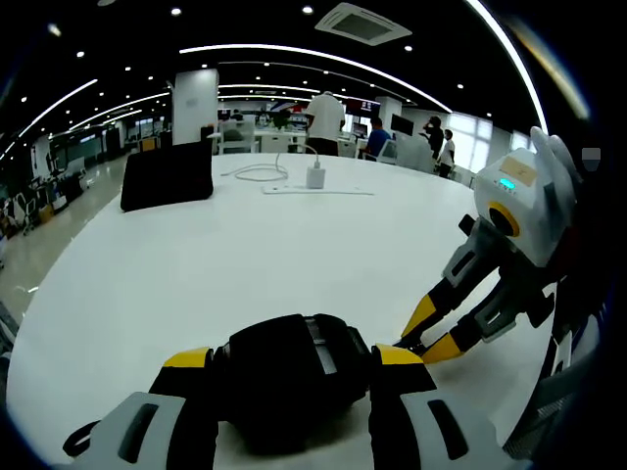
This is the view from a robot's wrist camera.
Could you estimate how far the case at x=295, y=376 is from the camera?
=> Around 7.2 centimetres.
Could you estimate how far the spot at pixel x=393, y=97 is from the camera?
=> Around 498.4 centimetres.
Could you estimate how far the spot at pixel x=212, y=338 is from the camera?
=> Around 15.9 centimetres.
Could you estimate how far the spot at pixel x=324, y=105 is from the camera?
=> Around 257.2 centimetres.
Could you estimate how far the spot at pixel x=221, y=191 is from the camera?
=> Around 45.5 centimetres.
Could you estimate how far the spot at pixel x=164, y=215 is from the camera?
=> Around 33.4 centimetres.
